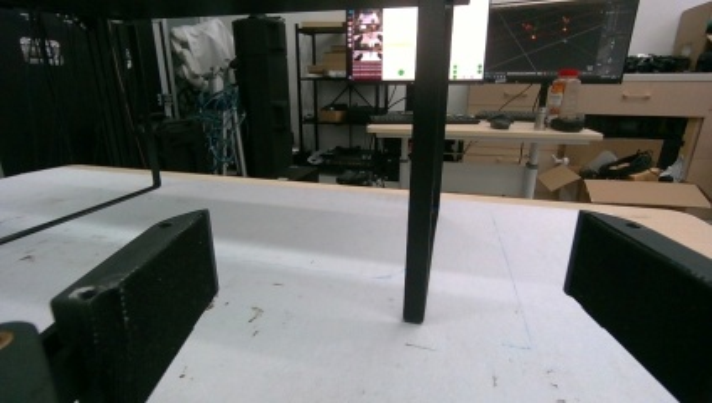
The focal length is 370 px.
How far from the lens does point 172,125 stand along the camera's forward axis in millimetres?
1881

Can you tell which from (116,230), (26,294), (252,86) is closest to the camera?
(26,294)

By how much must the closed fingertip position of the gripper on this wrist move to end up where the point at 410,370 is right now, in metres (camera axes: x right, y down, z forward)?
(0.018, 0.077, 0.067)

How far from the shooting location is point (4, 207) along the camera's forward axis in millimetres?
404

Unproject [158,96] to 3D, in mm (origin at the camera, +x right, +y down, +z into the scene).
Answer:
(-1259, -663, 2317)

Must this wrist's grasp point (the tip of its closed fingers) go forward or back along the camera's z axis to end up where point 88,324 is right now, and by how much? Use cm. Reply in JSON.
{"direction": "back", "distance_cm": 6.0}

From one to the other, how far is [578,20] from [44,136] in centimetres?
233.4

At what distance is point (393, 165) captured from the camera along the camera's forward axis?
231.2 cm

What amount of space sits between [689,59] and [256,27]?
2.553 meters

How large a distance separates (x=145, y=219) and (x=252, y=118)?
2165 millimetres

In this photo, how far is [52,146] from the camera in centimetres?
169.6

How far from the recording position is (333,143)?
345.8cm

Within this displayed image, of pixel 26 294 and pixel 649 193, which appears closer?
pixel 26 294

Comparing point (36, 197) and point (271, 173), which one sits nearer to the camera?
point (36, 197)

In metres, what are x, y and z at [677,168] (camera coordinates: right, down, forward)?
(1.580, -0.155, 1.777)

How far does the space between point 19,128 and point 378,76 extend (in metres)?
1.594

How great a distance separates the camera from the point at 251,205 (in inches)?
16.19

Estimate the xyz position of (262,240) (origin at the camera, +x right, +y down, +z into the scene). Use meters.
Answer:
(-0.082, 0.036, 0.323)

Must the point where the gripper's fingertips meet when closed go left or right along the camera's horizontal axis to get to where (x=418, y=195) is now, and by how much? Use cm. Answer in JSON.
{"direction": "right", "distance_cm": 2.4}

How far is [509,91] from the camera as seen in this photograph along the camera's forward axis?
7.250 ft

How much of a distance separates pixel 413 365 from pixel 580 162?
2.405 m

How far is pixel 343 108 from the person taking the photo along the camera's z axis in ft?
10.404

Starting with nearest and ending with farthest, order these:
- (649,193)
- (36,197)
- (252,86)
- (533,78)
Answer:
(36,197) → (533,78) → (649,193) → (252,86)

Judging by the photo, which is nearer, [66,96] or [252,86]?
[66,96]

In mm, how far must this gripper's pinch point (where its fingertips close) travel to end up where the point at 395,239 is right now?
216

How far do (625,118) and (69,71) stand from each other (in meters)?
2.783

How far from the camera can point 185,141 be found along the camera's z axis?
6.487 ft
